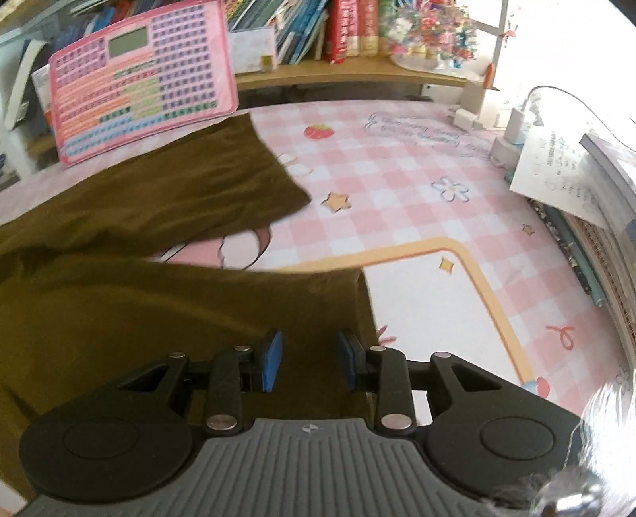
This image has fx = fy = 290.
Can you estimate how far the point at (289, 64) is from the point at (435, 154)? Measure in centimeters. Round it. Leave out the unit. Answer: 31
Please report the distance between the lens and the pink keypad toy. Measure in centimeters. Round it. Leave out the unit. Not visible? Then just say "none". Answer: 33
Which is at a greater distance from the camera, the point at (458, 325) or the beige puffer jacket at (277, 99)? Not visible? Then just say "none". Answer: none
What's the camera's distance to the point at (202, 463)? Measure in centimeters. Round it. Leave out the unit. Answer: 4
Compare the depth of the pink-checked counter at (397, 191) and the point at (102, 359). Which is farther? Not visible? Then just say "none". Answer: pink-checked counter at (397, 191)
